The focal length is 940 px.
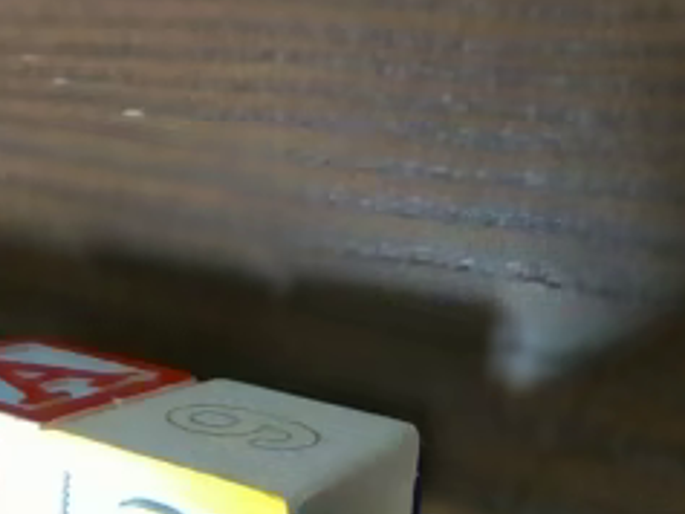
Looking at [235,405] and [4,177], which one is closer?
[235,405]

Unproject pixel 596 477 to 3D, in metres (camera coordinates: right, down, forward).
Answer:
(0.028, 0.025, 0.103)

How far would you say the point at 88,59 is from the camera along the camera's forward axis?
129 mm

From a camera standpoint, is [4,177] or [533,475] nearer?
[533,475]

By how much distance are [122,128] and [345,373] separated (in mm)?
45

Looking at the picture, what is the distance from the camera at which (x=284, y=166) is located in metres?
0.12

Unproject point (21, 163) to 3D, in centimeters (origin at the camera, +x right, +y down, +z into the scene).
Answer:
(-4.6, -1.3, 13.5)

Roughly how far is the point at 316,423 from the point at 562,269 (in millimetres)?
32

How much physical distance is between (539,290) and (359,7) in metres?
0.04

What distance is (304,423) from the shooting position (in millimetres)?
104

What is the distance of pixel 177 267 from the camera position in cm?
12.5

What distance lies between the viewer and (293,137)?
0.383 feet

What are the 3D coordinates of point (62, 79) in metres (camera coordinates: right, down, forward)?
(-0.039, -0.025, 0.132)

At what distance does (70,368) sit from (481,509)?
53 mm

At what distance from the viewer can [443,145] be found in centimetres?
10.9

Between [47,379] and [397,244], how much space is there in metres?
0.04

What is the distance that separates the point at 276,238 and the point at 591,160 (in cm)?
4.0

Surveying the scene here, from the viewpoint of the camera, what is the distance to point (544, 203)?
0.10m

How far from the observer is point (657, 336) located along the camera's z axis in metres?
0.10

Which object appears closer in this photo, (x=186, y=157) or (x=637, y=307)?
(x=637, y=307)

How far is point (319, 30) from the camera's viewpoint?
11.5 cm
